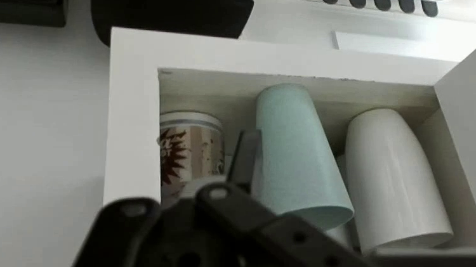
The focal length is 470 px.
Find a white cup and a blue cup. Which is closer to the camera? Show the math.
White cup: at (391, 179), depth ≈ 47.6 cm
Blue cup: at (297, 154), depth ≈ 40.4 cm
Comparison: 40.4 < 47.6
Answer: blue cup
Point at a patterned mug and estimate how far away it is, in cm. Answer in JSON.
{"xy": [191, 147], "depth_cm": 44.9}
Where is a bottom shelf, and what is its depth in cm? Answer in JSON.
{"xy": [207, 90], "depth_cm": 43.6}
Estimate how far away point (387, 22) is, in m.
1.011
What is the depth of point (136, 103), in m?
0.369
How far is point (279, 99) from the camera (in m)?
0.443
